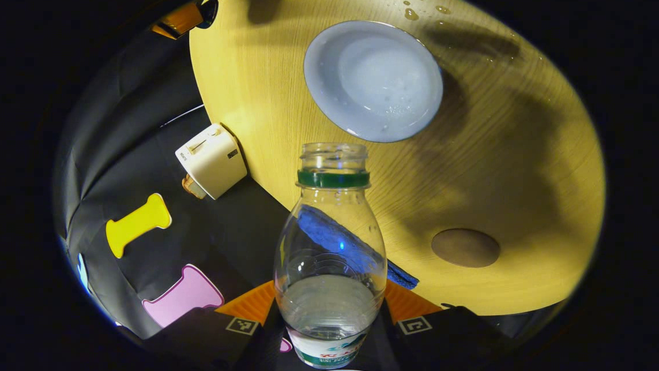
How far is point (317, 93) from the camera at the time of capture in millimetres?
104

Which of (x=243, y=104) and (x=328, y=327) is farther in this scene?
(x=243, y=104)

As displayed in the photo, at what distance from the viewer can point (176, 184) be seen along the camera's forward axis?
31.8 cm

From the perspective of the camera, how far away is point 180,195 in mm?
341

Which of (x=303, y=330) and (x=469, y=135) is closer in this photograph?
(x=303, y=330)

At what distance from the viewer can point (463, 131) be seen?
0.103 m

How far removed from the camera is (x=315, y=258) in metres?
0.073

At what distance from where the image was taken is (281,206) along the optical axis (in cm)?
46.4

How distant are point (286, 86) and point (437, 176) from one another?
18.9cm

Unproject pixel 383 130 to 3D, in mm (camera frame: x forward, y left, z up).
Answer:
(102, -32, 37)

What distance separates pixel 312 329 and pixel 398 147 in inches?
6.62

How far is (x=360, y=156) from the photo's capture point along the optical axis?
0.258 ft

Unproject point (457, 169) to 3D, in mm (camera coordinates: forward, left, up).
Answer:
(129, -110, 17)

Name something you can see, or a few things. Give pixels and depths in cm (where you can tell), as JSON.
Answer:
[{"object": "pale teacup", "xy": [373, 81], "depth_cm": 8.7}, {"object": "clear water bottle", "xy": [330, 254]}, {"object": "brown round coaster", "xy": [464, 247]}]

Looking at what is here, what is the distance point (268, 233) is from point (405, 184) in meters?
0.347

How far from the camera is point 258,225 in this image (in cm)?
41.3

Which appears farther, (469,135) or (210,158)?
(210,158)

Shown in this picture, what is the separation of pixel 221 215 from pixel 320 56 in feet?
1.420
